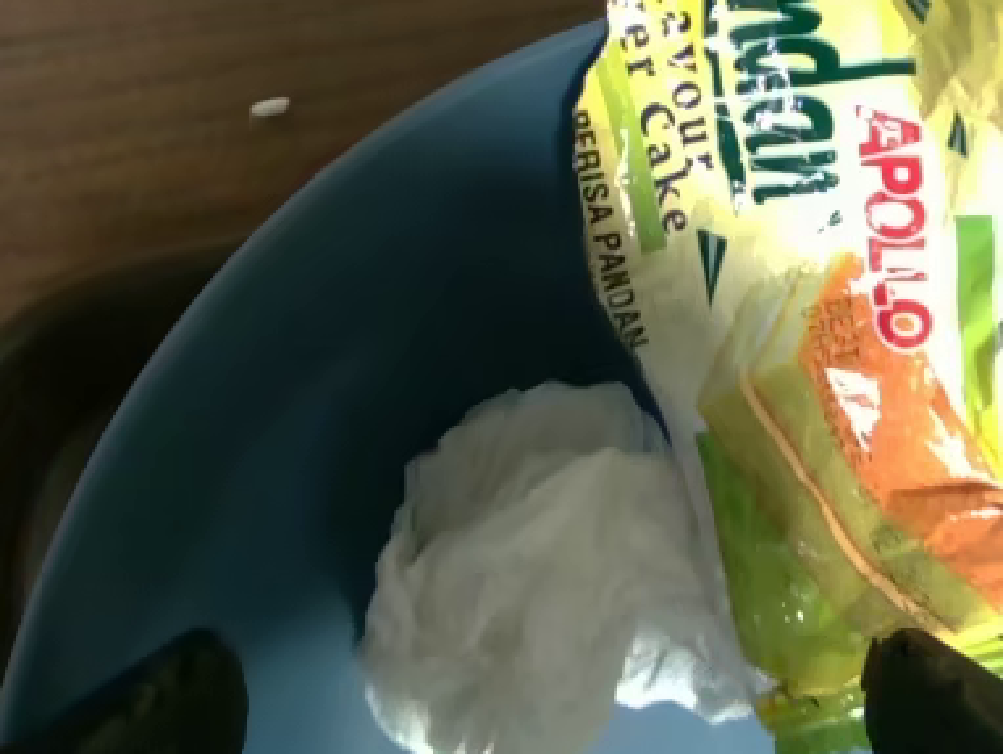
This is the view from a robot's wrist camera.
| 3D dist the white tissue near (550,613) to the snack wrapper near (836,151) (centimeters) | 6 |
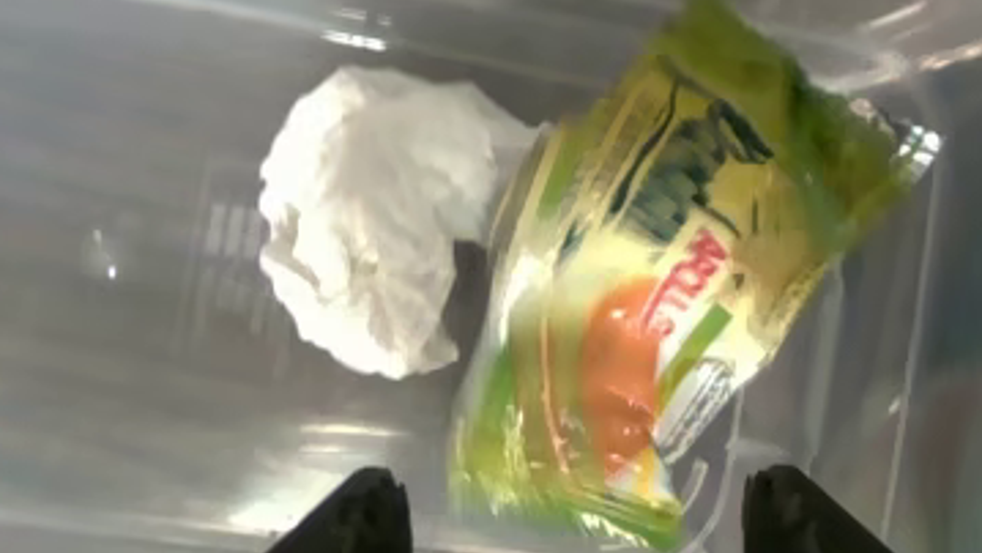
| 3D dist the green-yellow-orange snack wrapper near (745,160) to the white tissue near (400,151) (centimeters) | 7 |
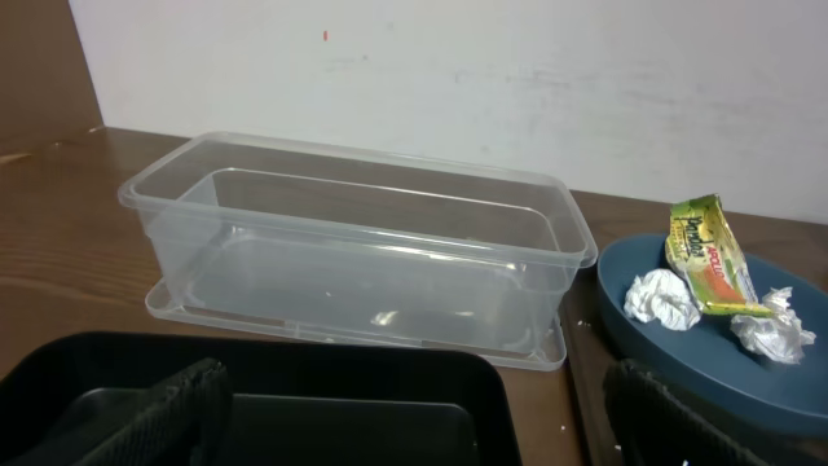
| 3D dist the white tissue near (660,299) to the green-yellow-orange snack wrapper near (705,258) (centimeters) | 7 |
